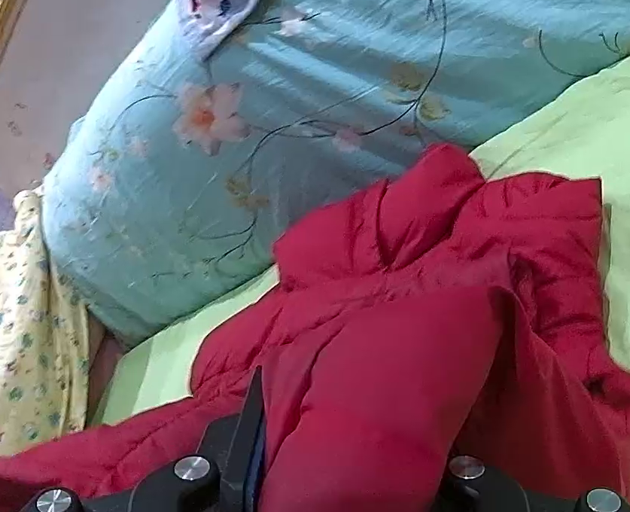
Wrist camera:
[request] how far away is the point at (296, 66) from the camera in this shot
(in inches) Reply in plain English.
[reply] Relative to the camera, the point at (296, 66) sits at a depth of 19.9 in.
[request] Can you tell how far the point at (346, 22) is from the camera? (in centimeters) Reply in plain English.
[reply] The estimated depth of the point at (346, 22) from the camera is 47.2 cm.
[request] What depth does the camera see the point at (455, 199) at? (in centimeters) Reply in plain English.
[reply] The distance between the lens and the point at (455, 199) is 43.7 cm.
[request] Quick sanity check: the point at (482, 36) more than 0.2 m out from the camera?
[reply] Yes.
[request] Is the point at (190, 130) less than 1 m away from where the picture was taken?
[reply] Yes.
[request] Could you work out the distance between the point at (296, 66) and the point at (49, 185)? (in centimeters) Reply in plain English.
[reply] From the point at (296, 66) to the point at (49, 185) it is 65.0 cm.
